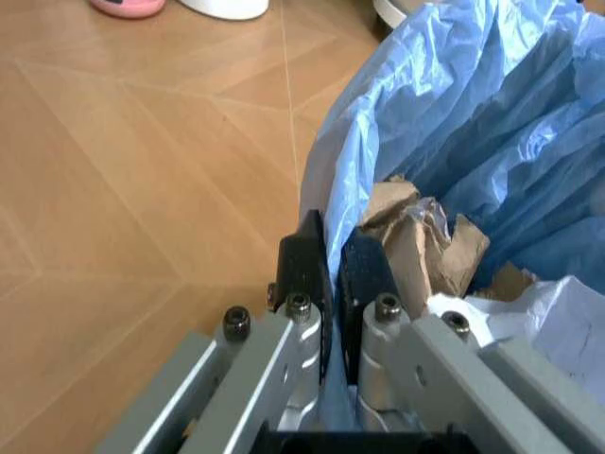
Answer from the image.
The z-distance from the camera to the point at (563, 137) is 16.0cm.
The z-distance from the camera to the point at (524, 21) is 13.9cm.
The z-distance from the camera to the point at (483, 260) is 20.1cm.
